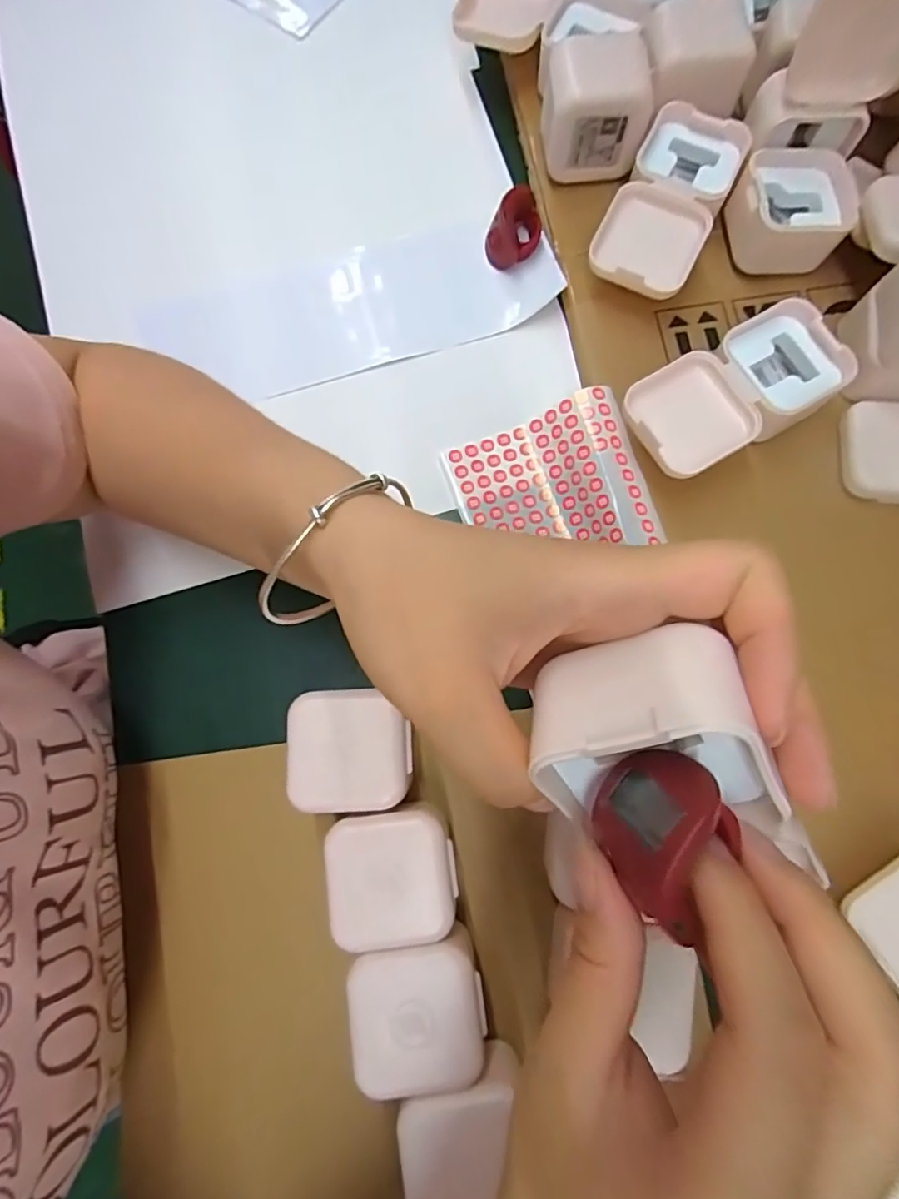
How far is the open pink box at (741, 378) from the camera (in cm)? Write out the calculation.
Edges: (642, 444), (836, 338)
Real span ~ 11.7 cm
Apparent span = sqrt((836 - 642)**2 + (444 - 338)**2) = 221 px
Focal length ~ 580 px
Depth = focal length * real span / apparent span = 580 * 11.7 / 221 = 30.7 cm
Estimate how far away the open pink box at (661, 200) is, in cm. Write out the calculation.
Edges: (712, 116), (625, 289)
Real span ~ 11.2 cm
Apparent span = sqrt((712 - 625)**2 + (289 - 116)**2) = 194 px
Depth = focal length * real span / apparent span = 580 * 11.2 / 194 = 33.5 cm
